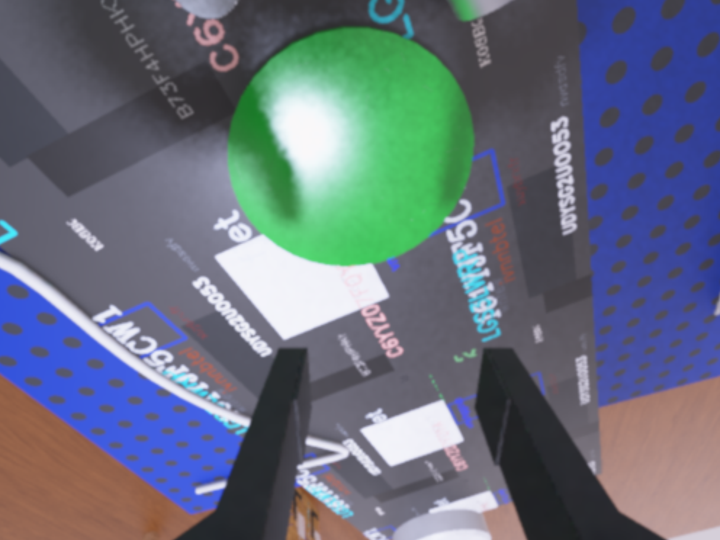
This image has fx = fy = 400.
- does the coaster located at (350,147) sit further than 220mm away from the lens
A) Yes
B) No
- B
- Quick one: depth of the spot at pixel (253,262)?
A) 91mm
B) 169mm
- B
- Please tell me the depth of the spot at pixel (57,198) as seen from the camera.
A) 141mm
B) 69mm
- A
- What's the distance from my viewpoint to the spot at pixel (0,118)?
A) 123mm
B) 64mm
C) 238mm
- A
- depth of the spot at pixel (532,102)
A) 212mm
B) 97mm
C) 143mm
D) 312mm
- C
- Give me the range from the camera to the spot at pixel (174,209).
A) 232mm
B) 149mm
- B
